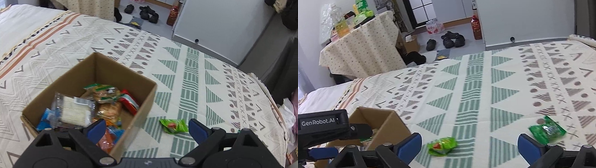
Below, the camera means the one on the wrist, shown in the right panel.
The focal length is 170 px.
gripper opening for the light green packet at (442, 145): 34 mm
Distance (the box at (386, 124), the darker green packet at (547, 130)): 285 mm
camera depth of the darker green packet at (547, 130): 265 mm
